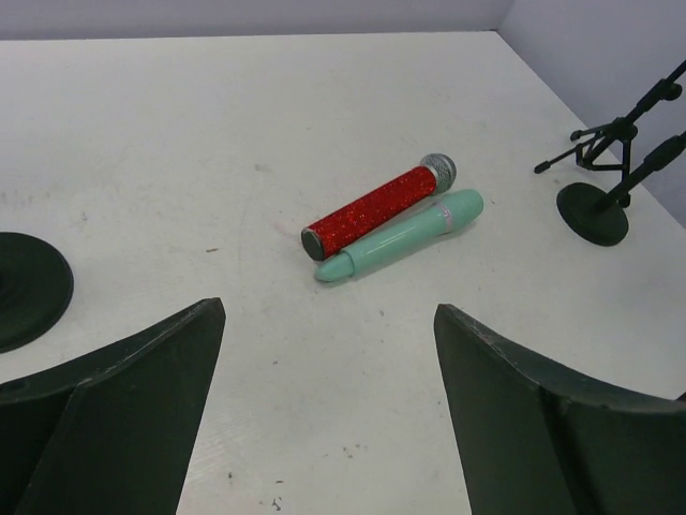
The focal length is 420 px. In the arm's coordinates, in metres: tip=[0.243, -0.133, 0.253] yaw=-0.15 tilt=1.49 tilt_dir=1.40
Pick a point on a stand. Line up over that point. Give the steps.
Stand: pixel (36, 279)
Going straight down, the gripper lands at: (256, 445)
Gap right in the image: about -0.201 m
Gap up in the image: about 0.112 m
Image right, in the arm's axes = (cos(yaw), sin(yaw)) = (cos(-0.15), sin(-0.15)) = (0.989, -0.149)
Image up, in the arm's axes = (-sin(yaw), cos(yaw)) = (0.149, 0.989)
Move = gap right * image right + gap up * image up = -0.201 * (0.989, -0.149) + 0.112 * (0.149, 0.989) = (-0.182, 0.141) m
Target = tip + move = (0.243, -0.133) + (-0.182, 0.141) = (0.061, 0.008) m
Length of the move = sqrt((-0.182)^2 + 0.141^2) = 0.230 m
Lined up to begin with (within 0.02 m)? 0.230 >= 0.02, so no
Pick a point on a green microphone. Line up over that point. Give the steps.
Green microphone: pixel (456, 209)
Going straight down, the gripper lands at: (256, 445)
Gap right in the image: about 0.194 m
Gap up in the image: about 0.264 m
Image right, in the arm's axes = (cos(yaw), sin(yaw)) = (cos(-0.15), sin(-0.15)) = (0.989, -0.149)
Image up, in the arm's axes = (-sin(yaw), cos(yaw)) = (0.149, 0.989)
Move = gap right * image right + gap up * image up = 0.194 * (0.989, -0.149) + 0.264 * (0.149, 0.989) = (0.231, 0.232) m
Target = tip + move = (0.243, -0.133) + (0.231, 0.232) = (0.474, 0.099) m
Length of the move = sqrt(0.231^2 + 0.232^2) = 0.327 m
Lined up to begin with (within 0.02 m)? 0.327 >= 0.02, so no
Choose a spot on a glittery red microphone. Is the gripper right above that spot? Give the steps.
Glittery red microphone: pixel (432, 177)
Going straight down, the gripper lands at: (256, 445)
Gap right in the image: about 0.168 m
Gap up in the image: about 0.307 m
Image right, in the arm's axes = (cos(yaw), sin(yaw)) = (cos(-0.15), sin(-0.15)) = (0.989, -0.149)
Image up, in the arm's axes = (-sin(yaw), cos(yaw)) = (0.149, 0.989)
Move = gap right * image right + gap up * image up = 0.168 * (0.989, -0.149) + 0.307 * (0.149, 0.989) = (0.212, 0.279) m
Target = tip + move = (0.243, -0.133) + (0.212, 0.279) = (0.455, 0.146) m
Length of the move = sqrt(0.212^2 + 0.279^2) = 0.350 m
Lined up (within 0.02 m)? 0.350 >= 0.02, so no
